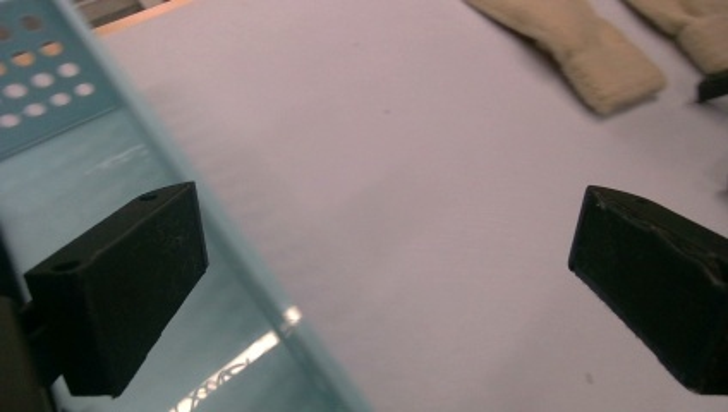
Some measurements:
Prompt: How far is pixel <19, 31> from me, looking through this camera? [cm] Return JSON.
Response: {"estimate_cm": 20.3}

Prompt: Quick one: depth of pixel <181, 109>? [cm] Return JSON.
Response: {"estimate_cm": 26.6}

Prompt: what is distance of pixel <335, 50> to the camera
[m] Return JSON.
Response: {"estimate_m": 0.308}

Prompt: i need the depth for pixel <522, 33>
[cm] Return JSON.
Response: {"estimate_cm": 32.5}

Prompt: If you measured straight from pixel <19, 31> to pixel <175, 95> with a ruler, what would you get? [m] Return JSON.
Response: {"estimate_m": 0.086}

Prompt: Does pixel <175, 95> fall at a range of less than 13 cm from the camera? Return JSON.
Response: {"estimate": false}

